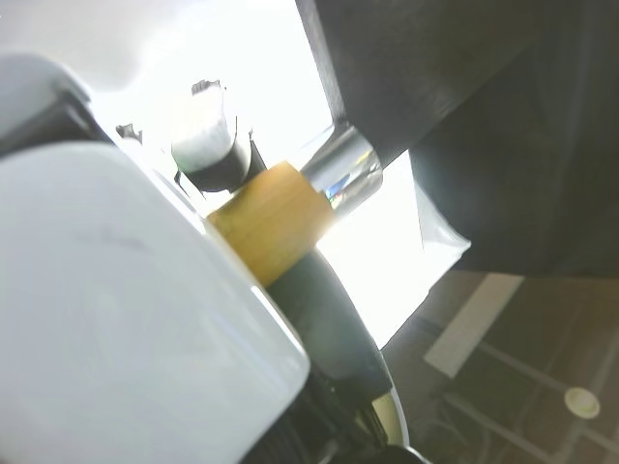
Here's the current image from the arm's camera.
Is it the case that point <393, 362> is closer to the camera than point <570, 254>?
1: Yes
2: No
2
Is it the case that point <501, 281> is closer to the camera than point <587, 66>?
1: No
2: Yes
1
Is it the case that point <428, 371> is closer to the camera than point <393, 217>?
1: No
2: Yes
1
